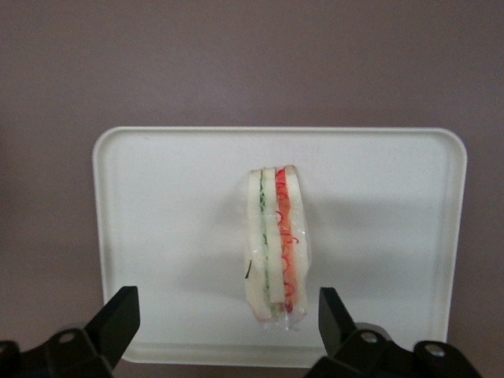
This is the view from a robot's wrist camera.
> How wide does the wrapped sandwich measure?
5.4 centimetres or so.
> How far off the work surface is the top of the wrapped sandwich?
It reaches 5.9 centimetres.
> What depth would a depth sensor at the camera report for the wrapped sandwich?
Roughly 27.5 centimetres.
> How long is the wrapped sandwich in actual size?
I'd say 14.6 centimetres.
